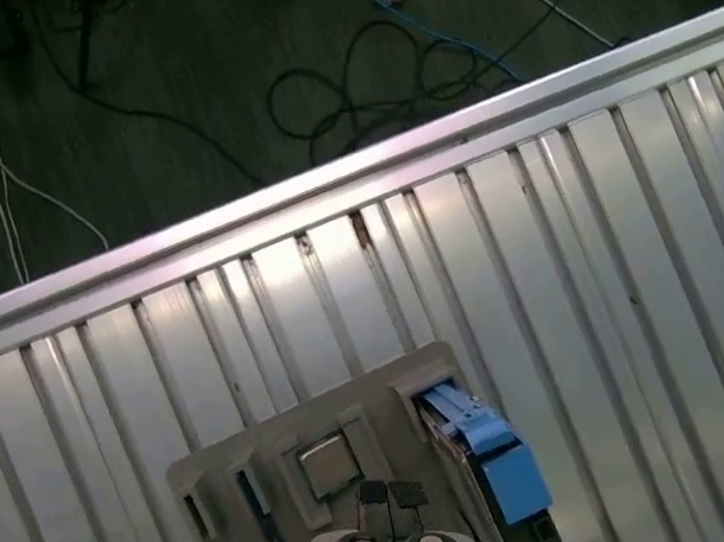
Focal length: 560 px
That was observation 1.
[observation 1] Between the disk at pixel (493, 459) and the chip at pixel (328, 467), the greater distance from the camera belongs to the chip.
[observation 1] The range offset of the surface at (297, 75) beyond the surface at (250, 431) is 889 mm.
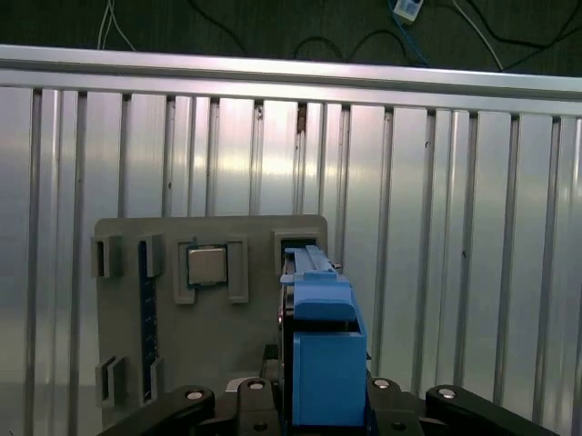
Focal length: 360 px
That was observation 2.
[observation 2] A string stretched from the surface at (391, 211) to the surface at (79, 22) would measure 1287 mm.
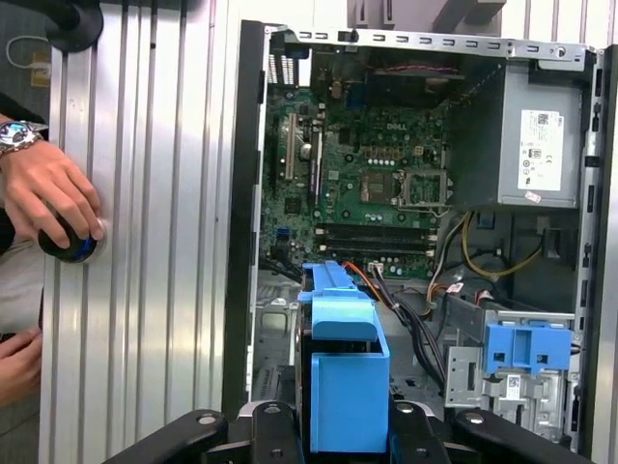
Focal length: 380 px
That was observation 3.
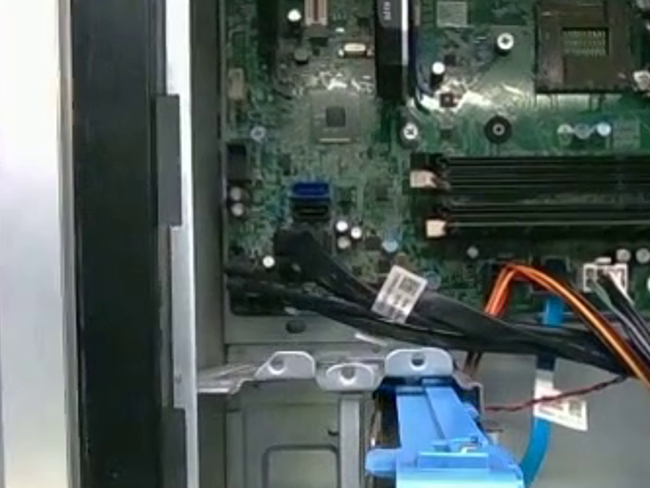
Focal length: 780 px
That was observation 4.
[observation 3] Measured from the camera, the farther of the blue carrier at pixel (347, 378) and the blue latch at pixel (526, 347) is the blue latch.
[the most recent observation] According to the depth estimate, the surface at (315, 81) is 349 mm from the camera.
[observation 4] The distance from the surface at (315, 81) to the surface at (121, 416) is 204 mm.
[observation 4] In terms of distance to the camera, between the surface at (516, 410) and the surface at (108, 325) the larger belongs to the surface at (516, 410).
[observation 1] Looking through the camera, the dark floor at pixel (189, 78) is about 1234 mm away.
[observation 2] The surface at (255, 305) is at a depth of 323 mm.
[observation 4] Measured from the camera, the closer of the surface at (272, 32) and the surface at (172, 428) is the surface at (172, 428).
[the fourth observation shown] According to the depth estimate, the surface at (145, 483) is 182 mm from the camera.
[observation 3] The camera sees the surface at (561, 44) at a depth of 359 mm.
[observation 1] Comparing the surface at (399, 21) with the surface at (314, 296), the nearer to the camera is the surface at (314, 296).
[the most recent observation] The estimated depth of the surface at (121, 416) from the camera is 184 mm.
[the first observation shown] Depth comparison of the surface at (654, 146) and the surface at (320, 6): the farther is the surface at (320, 6).
